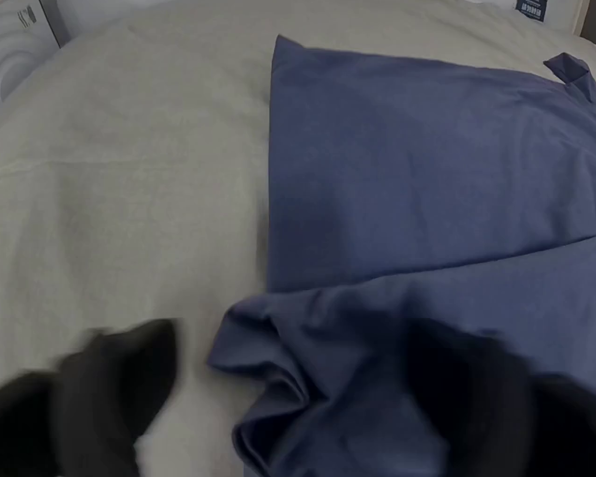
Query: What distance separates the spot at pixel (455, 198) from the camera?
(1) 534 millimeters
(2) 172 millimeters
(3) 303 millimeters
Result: (2)
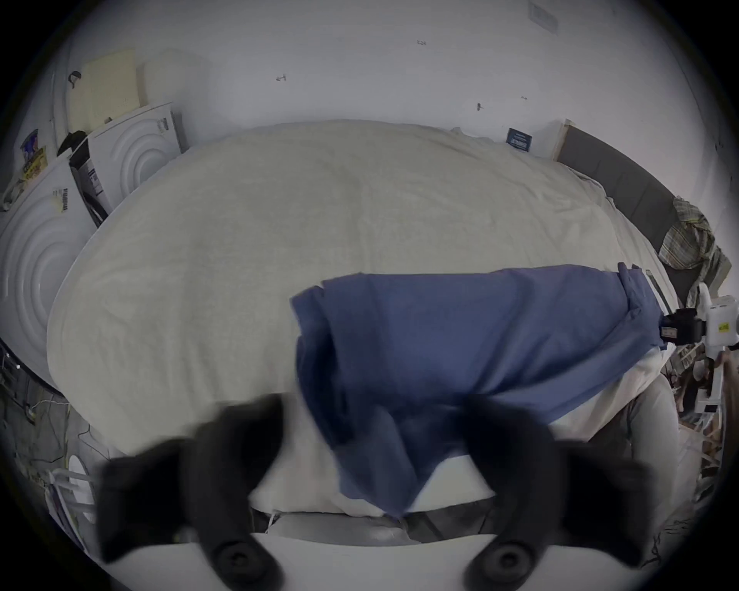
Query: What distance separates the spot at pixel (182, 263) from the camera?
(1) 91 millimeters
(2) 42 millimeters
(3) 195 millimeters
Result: (3)
